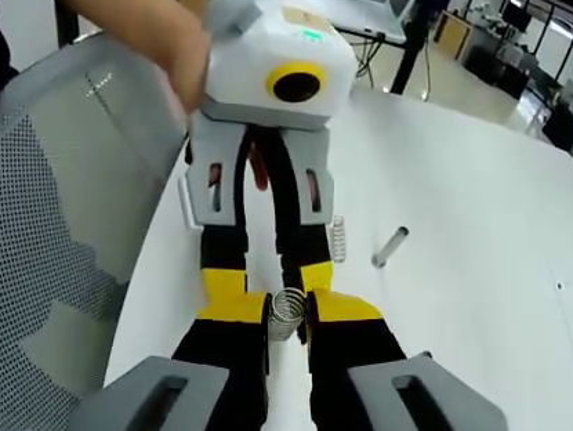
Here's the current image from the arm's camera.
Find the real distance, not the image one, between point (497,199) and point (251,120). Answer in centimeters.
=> 47.2 cm.
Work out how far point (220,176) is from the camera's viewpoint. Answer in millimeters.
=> 151 mm.
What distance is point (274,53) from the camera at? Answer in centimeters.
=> 10.7 cm.
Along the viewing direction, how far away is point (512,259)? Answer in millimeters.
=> 335 mm.
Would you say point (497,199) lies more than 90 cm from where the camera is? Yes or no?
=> No.
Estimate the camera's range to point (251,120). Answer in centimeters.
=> 15.1 cm.
